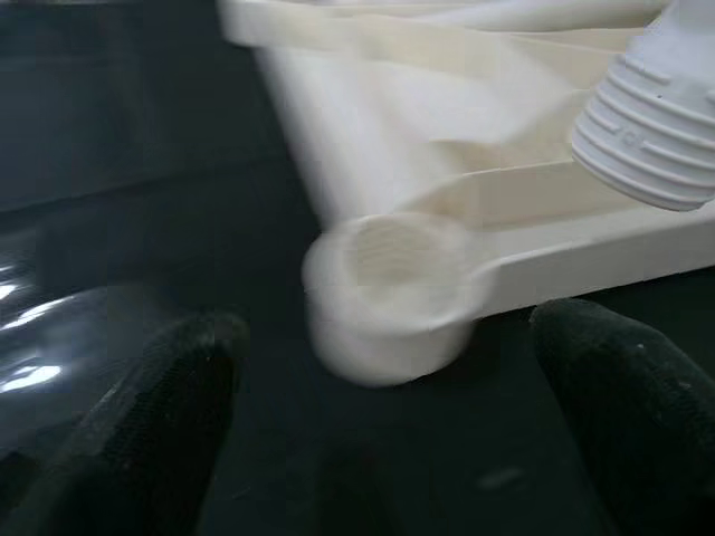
The camera sees the surface at <339, 470> at a depth of 0.16 metres.
The depth of the surface at <427, 460> is 0.16 metres.
The surface at <146, 475> and the surface at <427, 460> are 0.12 metres apart.
Comparing the surface at <17, 236> with the surface at <226, 429>, the object at greater depth is the surface at <17, 236>.
